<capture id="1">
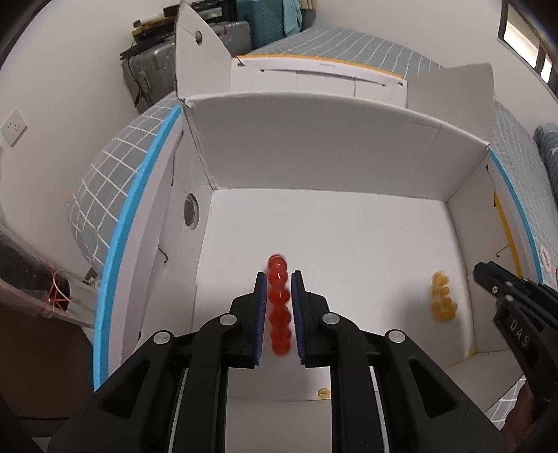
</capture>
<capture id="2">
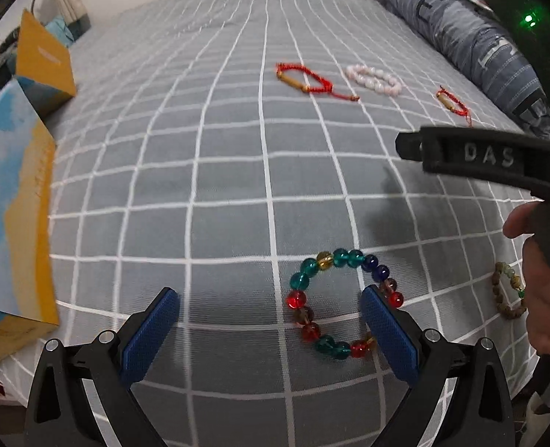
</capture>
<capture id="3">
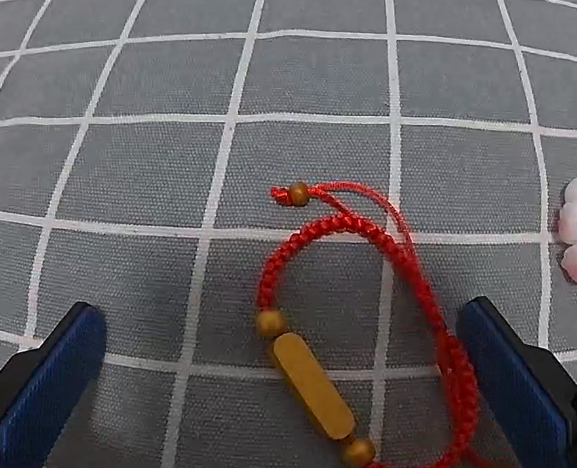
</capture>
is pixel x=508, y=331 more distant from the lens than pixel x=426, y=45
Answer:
nope
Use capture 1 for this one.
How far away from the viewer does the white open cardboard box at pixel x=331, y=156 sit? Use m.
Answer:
0.20 meters
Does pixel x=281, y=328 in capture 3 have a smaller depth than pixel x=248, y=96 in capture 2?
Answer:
yep
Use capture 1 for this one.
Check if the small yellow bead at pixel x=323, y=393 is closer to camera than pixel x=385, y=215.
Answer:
yep
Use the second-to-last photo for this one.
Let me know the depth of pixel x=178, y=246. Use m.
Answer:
0.13 meters
